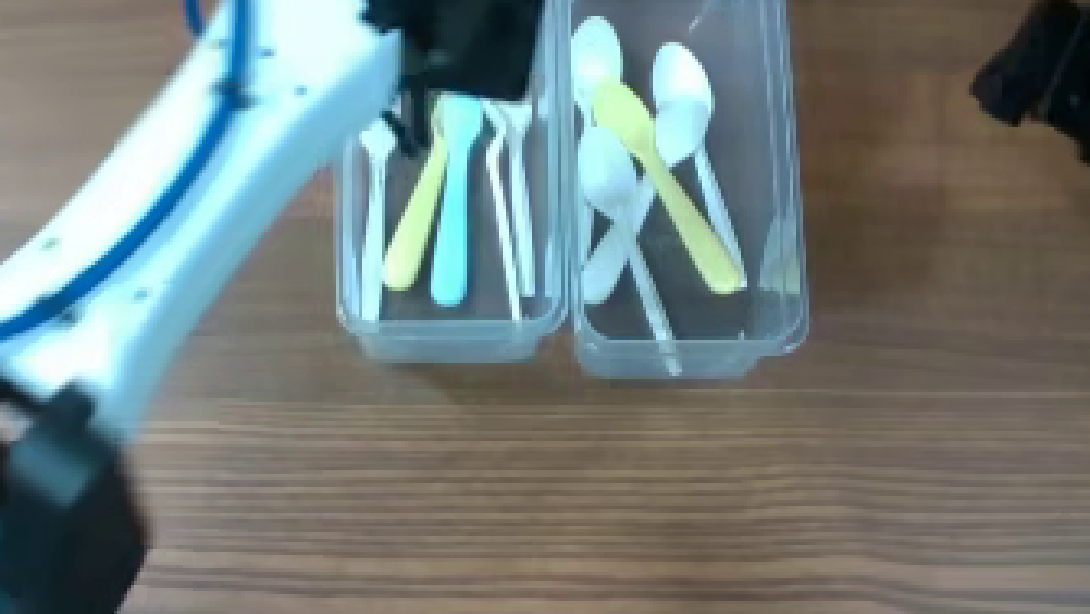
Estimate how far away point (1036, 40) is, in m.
0.772
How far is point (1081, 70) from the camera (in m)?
0.755
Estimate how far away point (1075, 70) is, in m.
0.755
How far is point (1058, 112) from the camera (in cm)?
75.5
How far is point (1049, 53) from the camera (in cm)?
77.4
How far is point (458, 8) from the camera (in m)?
0.563
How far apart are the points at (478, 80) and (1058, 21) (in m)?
0.310
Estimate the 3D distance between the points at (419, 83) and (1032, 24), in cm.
32.5
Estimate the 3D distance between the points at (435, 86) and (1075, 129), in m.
0.326
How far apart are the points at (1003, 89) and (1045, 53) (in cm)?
2.8
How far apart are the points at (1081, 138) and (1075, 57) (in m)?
0.041
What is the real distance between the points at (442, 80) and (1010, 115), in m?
0.303
